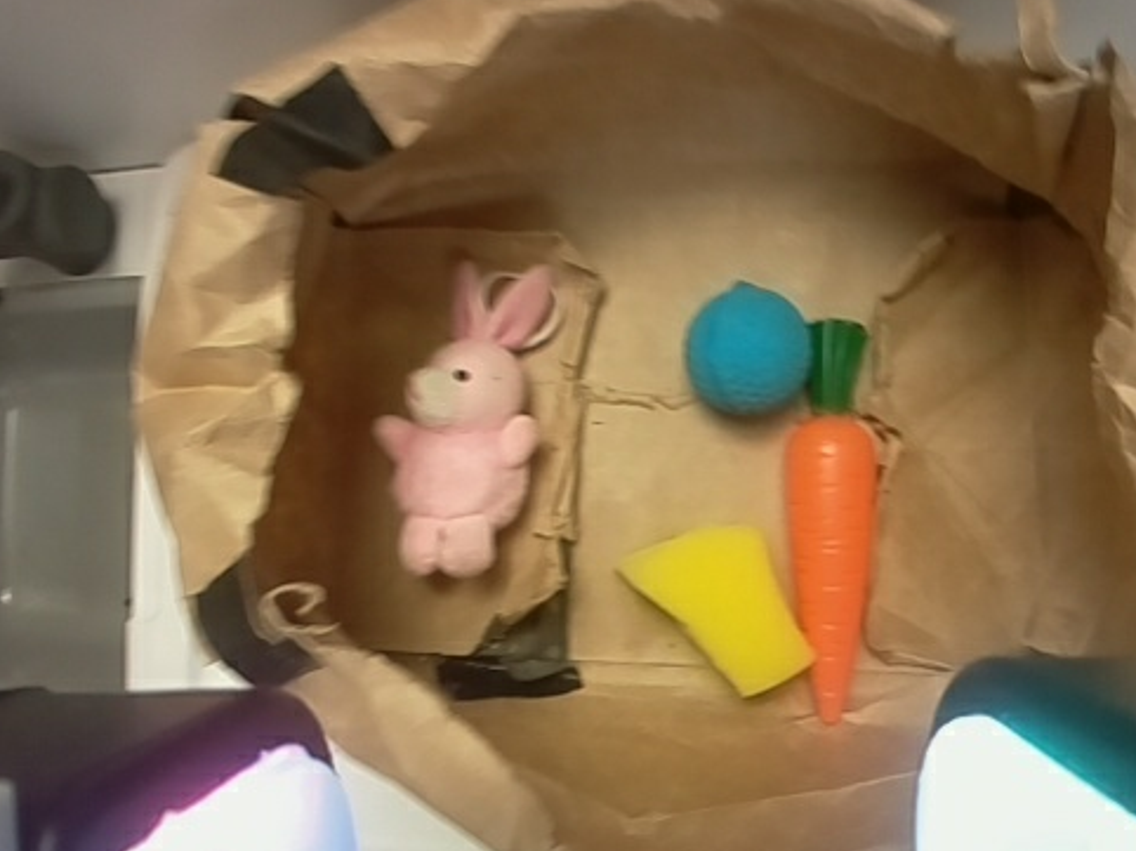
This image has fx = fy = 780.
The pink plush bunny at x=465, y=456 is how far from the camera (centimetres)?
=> ~24.1 cm
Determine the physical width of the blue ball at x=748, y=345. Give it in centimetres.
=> ~3.8 cm
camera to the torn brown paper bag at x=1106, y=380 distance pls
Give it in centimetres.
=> ~16.3 cm
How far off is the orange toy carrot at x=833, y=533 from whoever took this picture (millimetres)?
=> ~240 mm
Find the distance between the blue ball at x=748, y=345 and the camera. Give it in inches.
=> ~9.1 in
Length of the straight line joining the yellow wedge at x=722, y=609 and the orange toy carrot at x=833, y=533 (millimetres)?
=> ~42 mm
